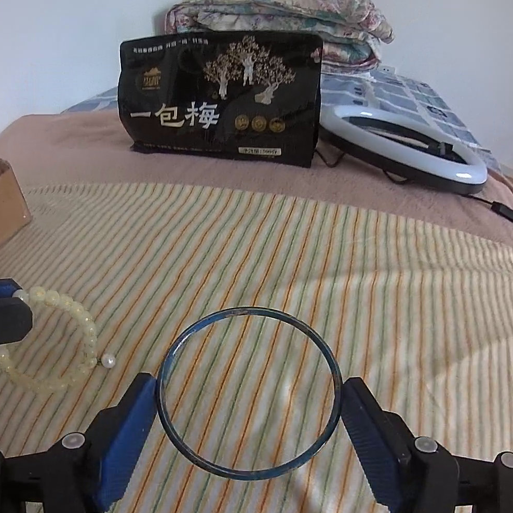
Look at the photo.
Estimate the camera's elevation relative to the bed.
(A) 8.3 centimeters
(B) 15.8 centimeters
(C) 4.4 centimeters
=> (B) 15.8 centimeters
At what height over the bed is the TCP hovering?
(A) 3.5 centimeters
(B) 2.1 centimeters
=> (A) 3.5 centimeters
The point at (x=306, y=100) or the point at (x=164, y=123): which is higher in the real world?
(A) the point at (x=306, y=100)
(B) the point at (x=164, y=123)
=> (A) the point at (x=306, y=100)
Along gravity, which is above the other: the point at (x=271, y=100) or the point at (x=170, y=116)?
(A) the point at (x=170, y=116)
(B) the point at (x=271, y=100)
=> (B) the point at (x=271, y=100)
